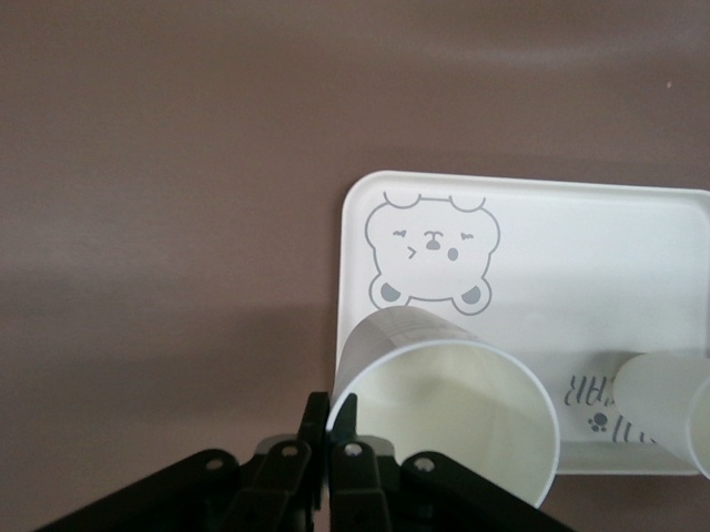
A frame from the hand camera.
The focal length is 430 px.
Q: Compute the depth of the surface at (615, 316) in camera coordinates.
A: 33.4 cm
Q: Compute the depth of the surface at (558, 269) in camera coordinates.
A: 33.0 cm
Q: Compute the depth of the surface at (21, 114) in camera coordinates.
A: 30.4 cm
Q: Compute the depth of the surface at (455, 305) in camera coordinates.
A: 32.5 cm
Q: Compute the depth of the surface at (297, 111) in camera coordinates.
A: 31.8 cm
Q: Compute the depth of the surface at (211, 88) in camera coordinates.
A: 31.4 cm
